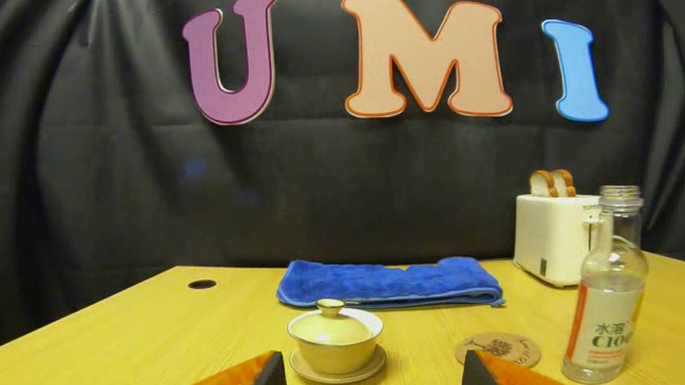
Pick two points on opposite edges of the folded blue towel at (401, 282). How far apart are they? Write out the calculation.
True span ≈ 30.8 cm
Edges: (278, 285), (497, 281)
Apparent span = √((497 − 278)² + (285 − 281)²) = 219 px
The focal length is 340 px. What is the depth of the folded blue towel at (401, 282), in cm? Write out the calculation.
Distance from the camera = focal length × true span / apparent span = 340 × 30.8 / 219 = 47.8 cm
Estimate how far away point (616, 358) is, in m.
0.208
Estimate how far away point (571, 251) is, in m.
0.438
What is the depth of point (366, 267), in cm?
54.9
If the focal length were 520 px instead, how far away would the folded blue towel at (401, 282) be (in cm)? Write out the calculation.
Distance from the camera = focal length × true span / apparent span = 520 × 30.8 / 219 = 73.1 cm
